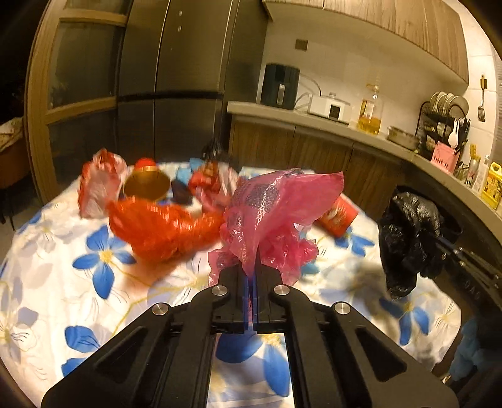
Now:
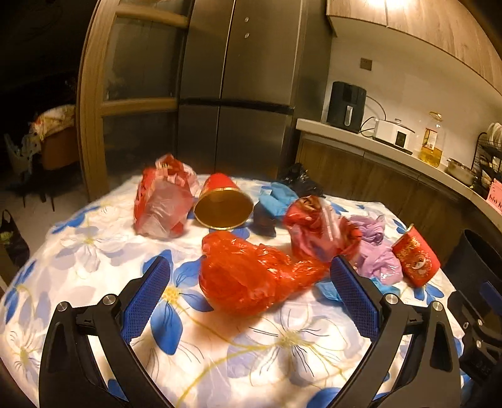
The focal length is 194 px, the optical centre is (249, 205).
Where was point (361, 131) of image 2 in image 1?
[296, 107]
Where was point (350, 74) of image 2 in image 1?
[285, 55]
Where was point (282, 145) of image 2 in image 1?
[214, 129]
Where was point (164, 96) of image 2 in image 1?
[104, 96]
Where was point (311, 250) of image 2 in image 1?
[214, 208]
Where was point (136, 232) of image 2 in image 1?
[80, 217]
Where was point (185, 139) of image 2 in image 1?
[126, 135]
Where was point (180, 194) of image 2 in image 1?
[110, 178]
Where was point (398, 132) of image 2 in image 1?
[332, 106]
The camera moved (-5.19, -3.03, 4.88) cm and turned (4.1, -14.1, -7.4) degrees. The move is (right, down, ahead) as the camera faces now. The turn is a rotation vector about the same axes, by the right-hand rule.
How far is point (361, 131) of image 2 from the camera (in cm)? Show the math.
In image 1: (296, 107)
Lens distortion: too large to triangulate
Estimated depth ≈ 105.5 cm
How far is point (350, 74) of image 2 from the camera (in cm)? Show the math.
In image 1: (285, 55)
Lens distortion: too large to triangulate
Estimated depth ≈ 99.0 cm
